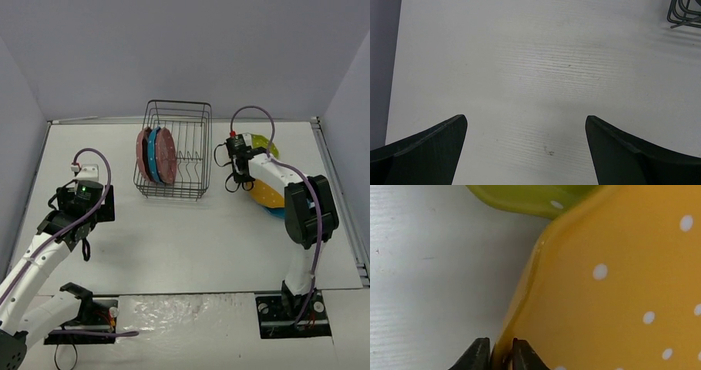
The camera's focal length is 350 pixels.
Distance from the end of the fingers to the orange plate at (646, 299), please. Measure in cm. A rough figure will do. Number only. Answer: 8
